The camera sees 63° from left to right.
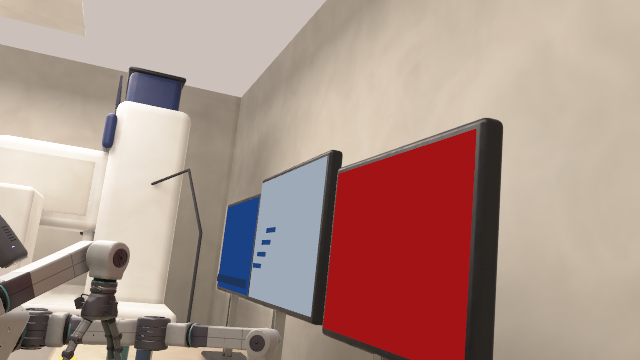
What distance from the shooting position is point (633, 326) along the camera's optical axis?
1.250 metres

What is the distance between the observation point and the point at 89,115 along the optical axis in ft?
18.485

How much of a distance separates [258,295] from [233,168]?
3.975 meters

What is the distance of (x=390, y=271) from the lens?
1153 millimetres

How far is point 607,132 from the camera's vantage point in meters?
1.405

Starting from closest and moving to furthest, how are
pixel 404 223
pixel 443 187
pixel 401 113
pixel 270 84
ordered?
pixel 443 187 < pixel 404 223 < pixel 401 113 < pixel 270 84

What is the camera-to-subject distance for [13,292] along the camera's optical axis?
1075 millimetres

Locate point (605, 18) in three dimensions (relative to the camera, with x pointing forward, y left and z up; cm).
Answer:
(147.2, -80.8, 45.7)

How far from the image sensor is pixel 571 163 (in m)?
1.501

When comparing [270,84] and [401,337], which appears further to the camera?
[270,84]

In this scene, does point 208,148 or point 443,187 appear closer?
point 443,187

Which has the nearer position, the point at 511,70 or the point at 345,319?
the point at 345,319

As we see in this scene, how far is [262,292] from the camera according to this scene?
2.145 metres

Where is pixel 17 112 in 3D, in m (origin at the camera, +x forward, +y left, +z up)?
(5.377, 3.126, 0.698)

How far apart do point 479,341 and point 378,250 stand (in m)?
0.385

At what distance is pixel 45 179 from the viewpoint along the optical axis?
367.9 cm

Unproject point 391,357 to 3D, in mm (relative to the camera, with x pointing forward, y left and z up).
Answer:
(1099, -151, -375)

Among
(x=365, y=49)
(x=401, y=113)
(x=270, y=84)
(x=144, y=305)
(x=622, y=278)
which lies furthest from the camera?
(x=270, y=84)

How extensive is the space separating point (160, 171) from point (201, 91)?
8.031ft

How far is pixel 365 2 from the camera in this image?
3.137 metres

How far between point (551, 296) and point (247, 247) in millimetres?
1426

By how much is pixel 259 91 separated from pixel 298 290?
154.84 inches

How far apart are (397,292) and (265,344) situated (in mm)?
508
